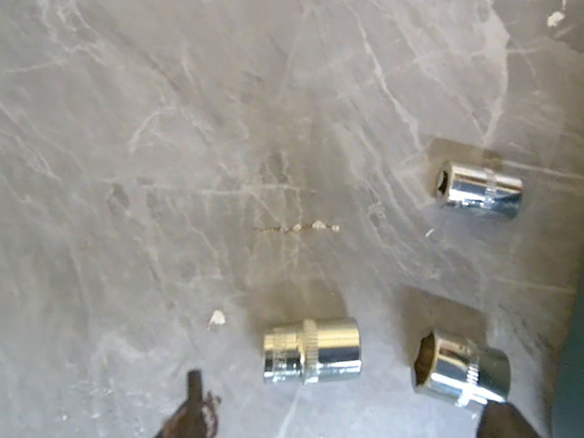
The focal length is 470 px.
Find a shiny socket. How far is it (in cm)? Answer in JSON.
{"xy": [310, 348], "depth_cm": 14.5}
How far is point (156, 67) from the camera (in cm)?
15.6
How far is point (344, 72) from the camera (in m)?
0.165
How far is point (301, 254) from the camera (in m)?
0.155
